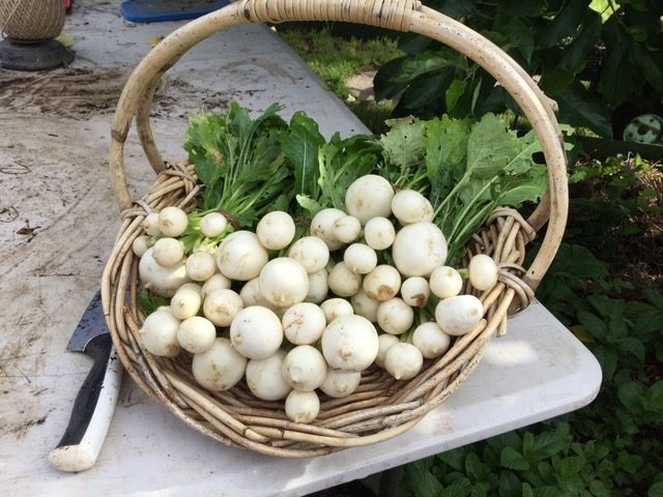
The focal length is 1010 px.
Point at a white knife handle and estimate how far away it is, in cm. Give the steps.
Pixel: (94, 426)
Opposite edges: (68, 471), (121, 363)
Size in pixels = √((121 − 68)² + (471 − 363)²) = 120 px
Real size ≈ 10.8 cm
Depth = focal length × real size / size in pixels = 1010 × 10.8 / 120 = 90.9 cm
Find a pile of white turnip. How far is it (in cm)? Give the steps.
Pixel: (308, 296)
Opposite edges: (146, 318), (494, 284)
Size in pixels = √((494 − 146)² + (318 − 284)²) = 350 px
Real size ≈ 33.1 cm
Depth = focal length × real size / size in pixels = 1010 × 33.1 / 350 = 95.5 cm
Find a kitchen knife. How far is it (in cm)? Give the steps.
Pixel: (90, 393)
Opposite edges: (78, 470), (98, 292)
Size in pixels = √((98 − 78)² + (470 − 292)²) = 179 px
Real size ≈ 16.7 cm
Depth = focal length × real size / size in pixels = 1010 × 16.7 / 179 = 94.2 cm
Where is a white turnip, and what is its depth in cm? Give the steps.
Pixel: (419, 249)
Opposite edges: (399, 270), (439, 229)
Size in pixels = √((439 − 399)² + (270 − 229)²) = 57 px
Real size ≈ 5.5 cm
Depth = focal length × real size / size in pixels = 1010 × 5.5 / 57 = 97.5 cm
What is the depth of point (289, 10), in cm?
95.1
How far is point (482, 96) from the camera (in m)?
1.27
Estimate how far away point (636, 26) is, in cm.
138.7
